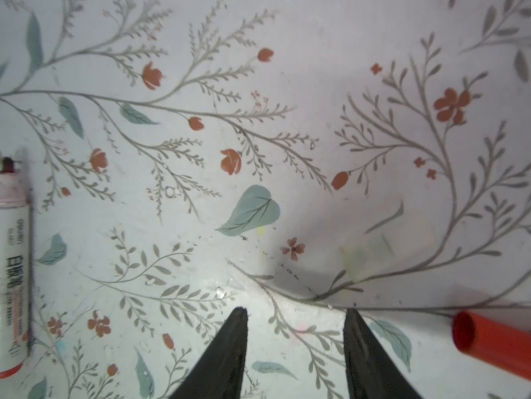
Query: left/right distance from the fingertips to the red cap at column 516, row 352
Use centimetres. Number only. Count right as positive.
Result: 8.4
